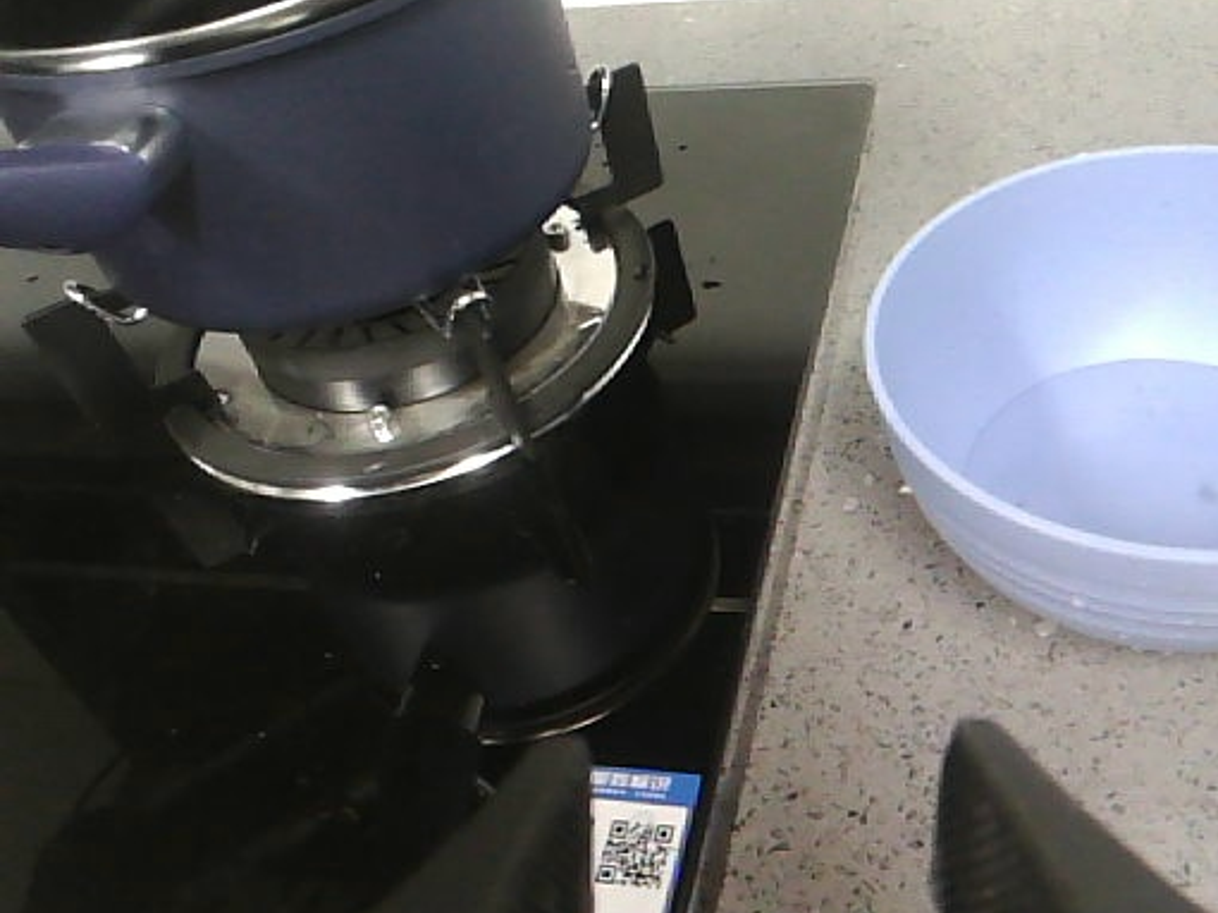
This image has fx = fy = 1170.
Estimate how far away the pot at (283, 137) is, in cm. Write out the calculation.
Actual size ≈ 14.8 cm
Opposite edges: (17, 139), (588, 139)
Apparent size = 588 − 17 = 571 px
Distance from the camera = focal length × actual size ÷ apparent size = 1170 × 14.8 ÷ 571 = 30.3 cm
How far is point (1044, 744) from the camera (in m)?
0.28
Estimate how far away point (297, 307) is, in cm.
32.2
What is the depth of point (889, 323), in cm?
30.0
